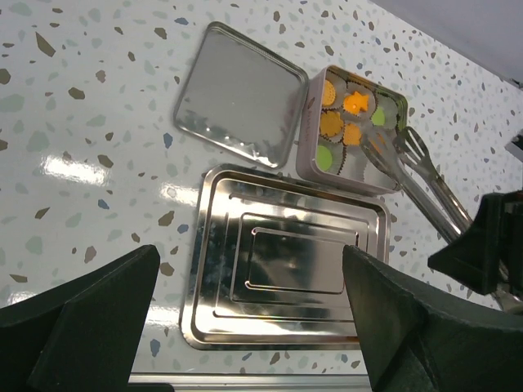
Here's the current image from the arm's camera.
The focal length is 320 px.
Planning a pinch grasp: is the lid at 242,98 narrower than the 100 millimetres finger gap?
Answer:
no
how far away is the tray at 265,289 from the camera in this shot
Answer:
475 millimetres
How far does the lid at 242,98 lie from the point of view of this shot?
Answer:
494 millimetres
